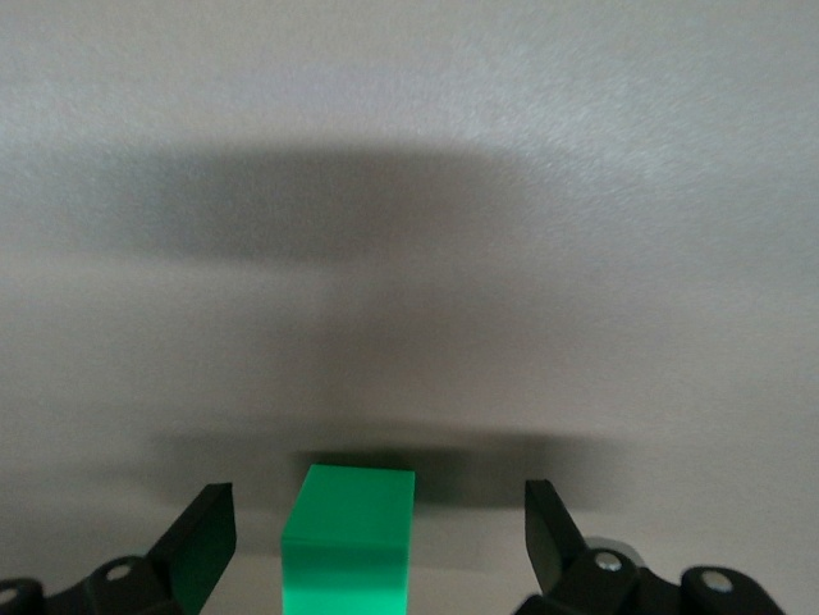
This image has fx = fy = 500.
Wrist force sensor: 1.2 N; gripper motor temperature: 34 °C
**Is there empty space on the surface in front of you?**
Yes, plenty

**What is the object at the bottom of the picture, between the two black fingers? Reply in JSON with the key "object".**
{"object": "green block"}

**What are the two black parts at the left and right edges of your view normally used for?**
Gripping and holding objects

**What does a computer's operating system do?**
It manages the computer's hardware and lets other programs run on it.

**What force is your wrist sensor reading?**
1.2 N

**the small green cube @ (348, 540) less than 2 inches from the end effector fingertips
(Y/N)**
Y

